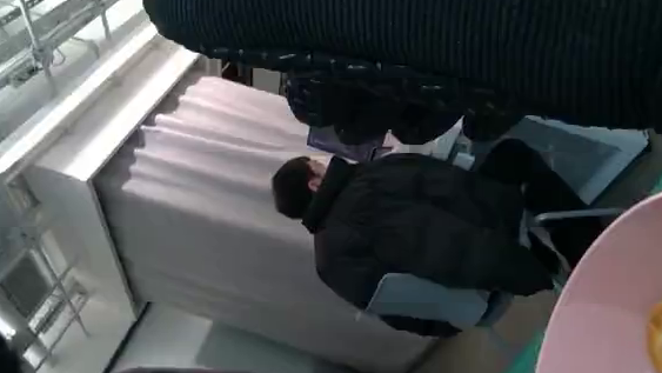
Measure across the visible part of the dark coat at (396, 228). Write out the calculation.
True size ≈ 55.7 cm
Edge pixels: (315, 236), (520, 218)
Size in pixels = √((520 - 315)² + (236 - 218)²) = 206 px
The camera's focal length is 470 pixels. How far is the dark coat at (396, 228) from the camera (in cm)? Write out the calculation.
Depth = focal length × true size / size in pixels = 470 × 55.7 / 206 = 127.1 cm
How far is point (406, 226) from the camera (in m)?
1.189
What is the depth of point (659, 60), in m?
0.061
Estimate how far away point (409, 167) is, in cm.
128.6
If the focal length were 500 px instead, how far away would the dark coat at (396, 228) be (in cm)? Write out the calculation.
Depth = focal length × true size / size in pixels = 500 × 55.7 / 206 = 135.2 cm
